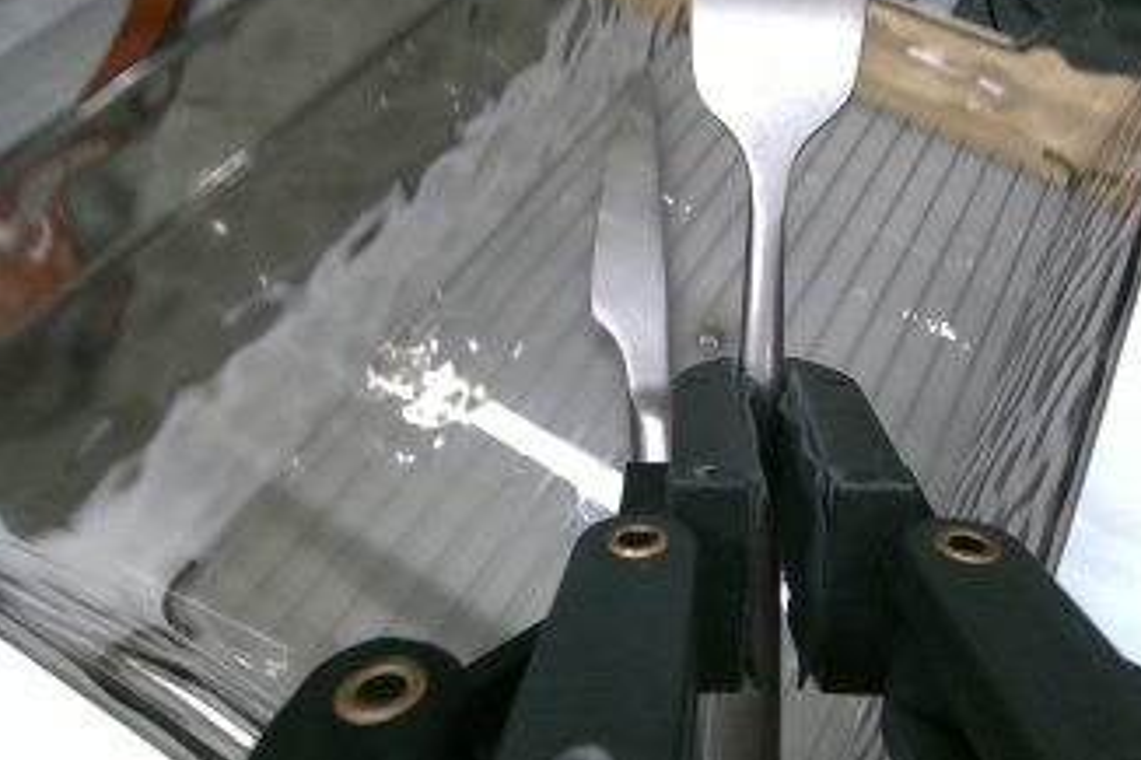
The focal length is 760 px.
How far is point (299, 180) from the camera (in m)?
0.152
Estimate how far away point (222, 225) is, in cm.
14.1
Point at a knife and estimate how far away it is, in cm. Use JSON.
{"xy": [628, 274], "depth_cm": 22.0}
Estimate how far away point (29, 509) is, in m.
0.134
